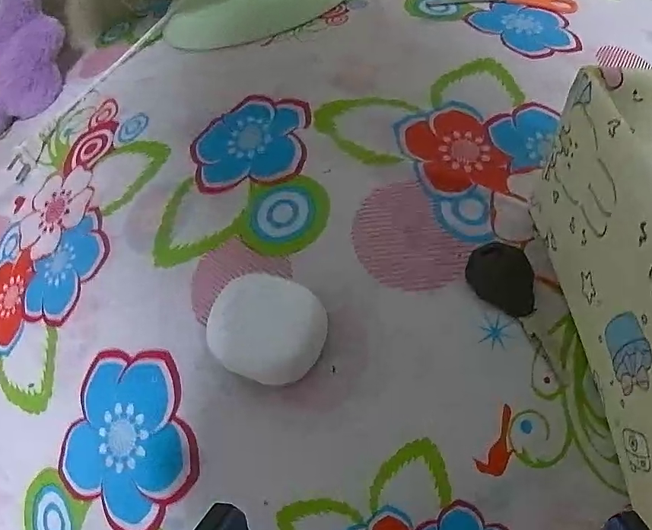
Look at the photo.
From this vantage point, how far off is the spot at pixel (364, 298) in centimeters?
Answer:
about 21.5 cm
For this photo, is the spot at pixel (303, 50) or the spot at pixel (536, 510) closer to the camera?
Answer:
the spot at pixel (536, 510)
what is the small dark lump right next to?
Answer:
It's next to the pale yellow printed item on the right.
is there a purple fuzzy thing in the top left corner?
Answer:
yes, partly in view
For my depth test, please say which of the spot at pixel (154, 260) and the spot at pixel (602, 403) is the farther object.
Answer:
the spot at pixel (154, 260)
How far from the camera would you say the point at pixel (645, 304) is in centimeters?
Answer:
about 12.2 cm
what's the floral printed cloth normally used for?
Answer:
covering a bed or table
